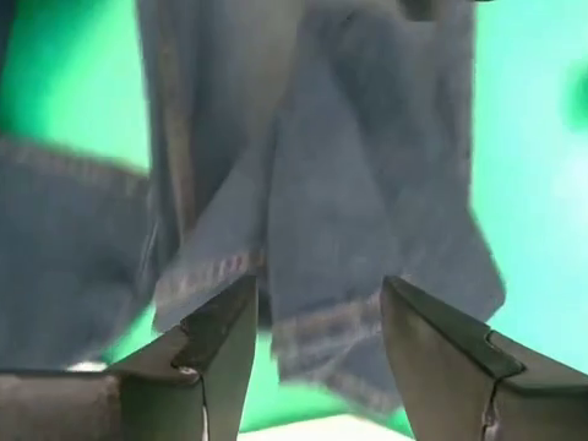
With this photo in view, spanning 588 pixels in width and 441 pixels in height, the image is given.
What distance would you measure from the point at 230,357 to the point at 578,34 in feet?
1.110

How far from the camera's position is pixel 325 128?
0.247 meters

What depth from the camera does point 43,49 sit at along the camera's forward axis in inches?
10.90

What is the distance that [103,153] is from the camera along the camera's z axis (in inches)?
10.86

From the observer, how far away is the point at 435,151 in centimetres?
27.4

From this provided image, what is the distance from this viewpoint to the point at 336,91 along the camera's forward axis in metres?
0.259

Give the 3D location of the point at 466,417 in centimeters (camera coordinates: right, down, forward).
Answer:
(2.8, 3.2, 6.5)

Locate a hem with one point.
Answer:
(208,276)

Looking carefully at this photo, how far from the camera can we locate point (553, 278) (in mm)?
286

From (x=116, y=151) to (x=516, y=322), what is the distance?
307 mm

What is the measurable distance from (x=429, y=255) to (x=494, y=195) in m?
0.079

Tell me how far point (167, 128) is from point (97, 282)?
119 millimetres

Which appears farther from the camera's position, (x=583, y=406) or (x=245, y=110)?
(x=245, y=110)

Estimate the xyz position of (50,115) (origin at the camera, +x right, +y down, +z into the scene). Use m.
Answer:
(-0.176, -0.076, 0.276)

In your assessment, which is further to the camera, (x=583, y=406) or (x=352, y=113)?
(x=352, y=113)

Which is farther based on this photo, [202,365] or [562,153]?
[562,153]

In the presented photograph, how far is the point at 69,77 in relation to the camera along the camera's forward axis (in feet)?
0.907

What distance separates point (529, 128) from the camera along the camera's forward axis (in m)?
0.287
